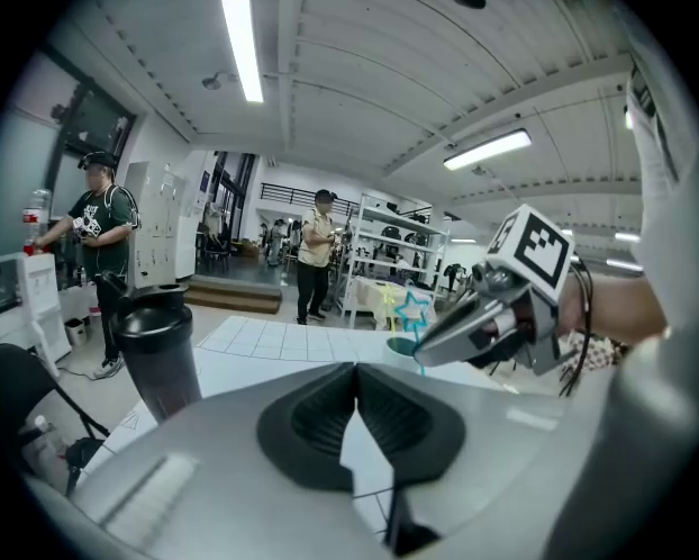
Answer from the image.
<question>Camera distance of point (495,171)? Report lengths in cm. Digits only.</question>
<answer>193.6</answer>
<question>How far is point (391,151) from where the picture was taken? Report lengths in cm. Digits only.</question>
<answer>237.8</answer>
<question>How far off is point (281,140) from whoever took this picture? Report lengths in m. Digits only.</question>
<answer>2.351</answer>
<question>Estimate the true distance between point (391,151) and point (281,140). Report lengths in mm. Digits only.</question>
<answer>1910</answer>
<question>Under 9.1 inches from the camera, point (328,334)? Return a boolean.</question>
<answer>false</answer>
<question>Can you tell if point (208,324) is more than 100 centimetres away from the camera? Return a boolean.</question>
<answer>true</answer>
